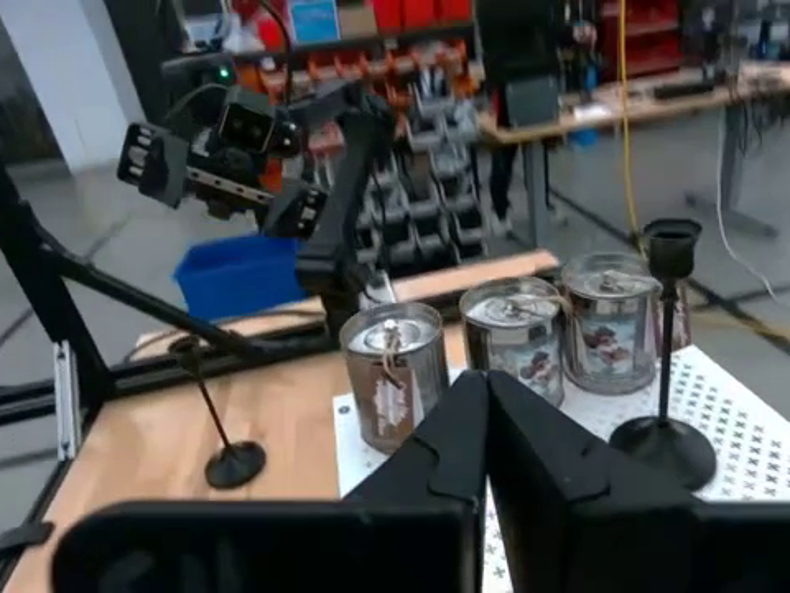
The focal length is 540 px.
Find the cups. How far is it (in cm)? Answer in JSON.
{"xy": [512, 336], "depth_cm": 37.8}
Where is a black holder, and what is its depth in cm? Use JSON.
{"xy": [660, 432], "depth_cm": 35.2}
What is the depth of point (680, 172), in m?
3.801
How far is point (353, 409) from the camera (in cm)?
46.1
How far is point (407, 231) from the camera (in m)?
2.476
